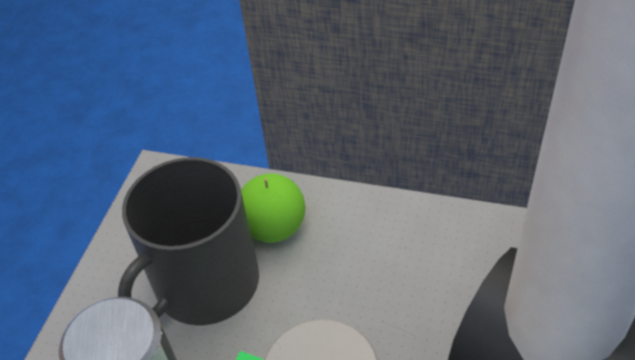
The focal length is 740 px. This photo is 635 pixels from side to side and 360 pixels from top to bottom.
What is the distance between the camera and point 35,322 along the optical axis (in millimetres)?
1632

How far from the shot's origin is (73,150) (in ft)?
6.454

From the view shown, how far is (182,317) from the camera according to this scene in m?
0.625

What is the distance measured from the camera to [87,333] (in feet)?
1.617

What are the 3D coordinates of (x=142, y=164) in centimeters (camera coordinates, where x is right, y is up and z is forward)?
(-17.6, 1.5, 75.8)

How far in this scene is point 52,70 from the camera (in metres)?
2.189

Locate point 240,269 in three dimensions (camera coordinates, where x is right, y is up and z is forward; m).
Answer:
(-0.062, -0.072, 0.605)

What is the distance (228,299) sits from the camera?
0.615m

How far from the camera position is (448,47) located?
0.976 metres

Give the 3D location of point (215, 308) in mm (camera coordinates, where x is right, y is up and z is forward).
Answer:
(-83, -106, 616)

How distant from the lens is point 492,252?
0.657 m

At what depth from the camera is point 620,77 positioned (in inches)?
10.99
